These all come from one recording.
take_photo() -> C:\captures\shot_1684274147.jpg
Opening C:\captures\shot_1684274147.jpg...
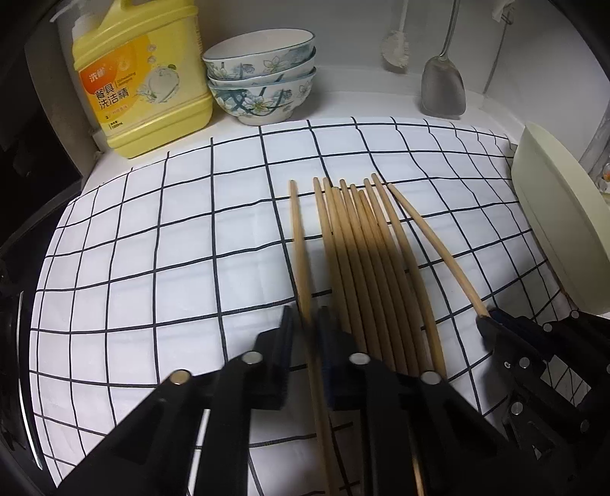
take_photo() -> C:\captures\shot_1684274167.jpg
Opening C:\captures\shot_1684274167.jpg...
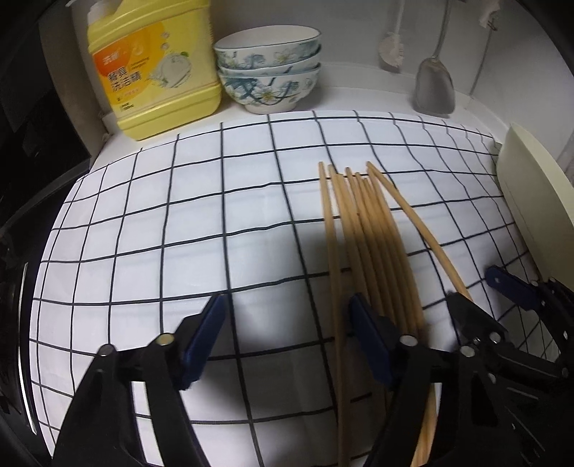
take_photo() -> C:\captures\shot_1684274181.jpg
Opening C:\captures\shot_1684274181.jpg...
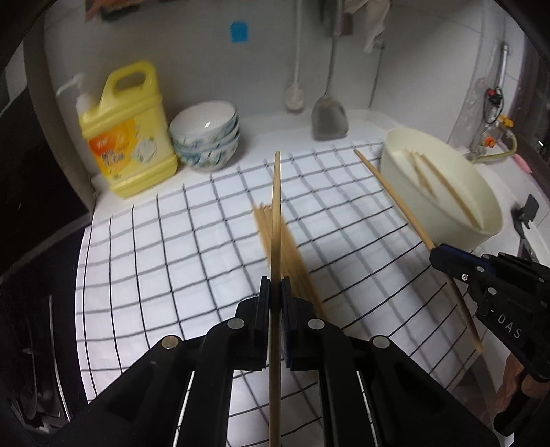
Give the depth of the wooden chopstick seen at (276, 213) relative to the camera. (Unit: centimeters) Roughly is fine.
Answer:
15 centimeters
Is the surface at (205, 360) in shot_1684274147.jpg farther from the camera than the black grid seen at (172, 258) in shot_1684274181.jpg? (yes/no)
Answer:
no
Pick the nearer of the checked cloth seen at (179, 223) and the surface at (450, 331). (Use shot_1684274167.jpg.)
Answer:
the surface at (450, 331)
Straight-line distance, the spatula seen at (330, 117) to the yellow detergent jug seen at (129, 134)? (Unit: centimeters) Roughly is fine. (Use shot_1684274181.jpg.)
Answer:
38 centimeters
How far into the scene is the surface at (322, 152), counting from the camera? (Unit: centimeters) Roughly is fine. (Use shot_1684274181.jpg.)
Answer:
37 centimeters
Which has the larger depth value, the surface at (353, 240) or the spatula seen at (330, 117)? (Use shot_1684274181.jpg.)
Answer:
the spatula seen at (330, 117)
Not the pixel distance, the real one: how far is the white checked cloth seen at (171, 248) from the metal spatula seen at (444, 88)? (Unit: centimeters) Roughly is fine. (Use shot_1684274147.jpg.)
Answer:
38 centimeters
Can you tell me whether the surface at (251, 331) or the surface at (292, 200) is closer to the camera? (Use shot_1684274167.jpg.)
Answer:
the surface at (251, 331)
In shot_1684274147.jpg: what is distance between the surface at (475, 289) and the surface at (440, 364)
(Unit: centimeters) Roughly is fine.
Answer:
6 centimeters
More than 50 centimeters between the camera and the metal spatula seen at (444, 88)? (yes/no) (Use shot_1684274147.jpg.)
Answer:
no
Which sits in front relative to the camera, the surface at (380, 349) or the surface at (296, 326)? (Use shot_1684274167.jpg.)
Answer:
the surface at (380, 349)
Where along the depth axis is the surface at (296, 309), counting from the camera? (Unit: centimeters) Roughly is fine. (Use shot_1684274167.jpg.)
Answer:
12 centimeters
